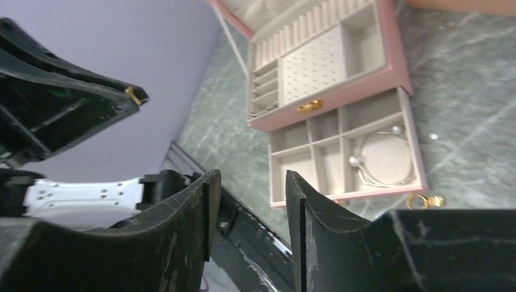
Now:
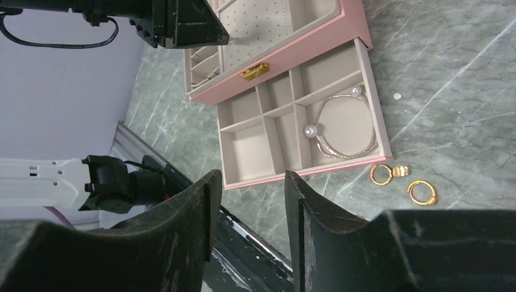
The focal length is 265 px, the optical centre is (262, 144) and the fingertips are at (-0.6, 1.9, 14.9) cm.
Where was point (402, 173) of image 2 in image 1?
[437, 203]
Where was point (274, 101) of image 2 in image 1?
[323, 134]
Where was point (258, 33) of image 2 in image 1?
[315, 76]
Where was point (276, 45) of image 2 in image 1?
[330, 87]
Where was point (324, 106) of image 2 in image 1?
[367, 140]
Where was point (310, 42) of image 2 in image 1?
[359, 87]
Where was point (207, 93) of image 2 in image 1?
[265, 121]
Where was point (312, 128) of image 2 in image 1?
[355, 158]
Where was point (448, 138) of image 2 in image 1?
[480, 175]
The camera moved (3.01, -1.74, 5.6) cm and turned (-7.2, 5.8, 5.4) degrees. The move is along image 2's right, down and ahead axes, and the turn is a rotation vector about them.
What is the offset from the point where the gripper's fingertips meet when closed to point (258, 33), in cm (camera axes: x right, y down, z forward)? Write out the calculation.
In image 1: (315, 76)
Lens distortion: small
Corrected for the turn = (315, 76) rotated by (7.2, -5.8, -5.4) degrees = (281, 37)
Shift in x = 281 − 258 = 23 px
Pixels from centre = 281 − 262 = 19 px
Depth = (focal length × move right − pixels from centre × move ahead) / shift = (265 × 3.01 − 19 × 5.6) / 23 = (797.65 − 106.4) / 23 = 691.25 / 23 = 30.1 cm
Right of the camera ≈ -0.4 cm
Down from the camera ≈ -12.8 cm
From the fingertips = (right, down, depth) − fingertips = (-0.4, -12.8, 30.1) − (-0.6, 1.9, 14.9) = (0.2, -14.7, 15.2) cm
Would closing now pinch that exact spot? no
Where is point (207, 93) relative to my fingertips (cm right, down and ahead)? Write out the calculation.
In image 1: (265, 121)
Lens distortion: small
Corrected for the turn = (265, 121) rotated by (7.2, -5.8, -5.4) degrees = (234, 88)
Shift in x = 234 − 207 = 27 px
Pixels from centre = 234 − 262 = -28 px
Depth = (focal length × move right − pixels from centre × move ahead) / shift = (265 × 3.01 − (-28) × 5.6) / 27 = (797.65 − (-156.8)) / 27 = 954.45 / 27 = 35.4 cm
Right of the camera ≈ -7.5 cm
Down from the camera ≈ -6.9 cm
From the fingertips = (right, down, depth) − fingertips = (-7.5, -6.9, 35.4) − (-0.6, 1.9, 14.9) = (-6.9, -8.8, 20.5) cm
Would closing now pinch that exact spot? no
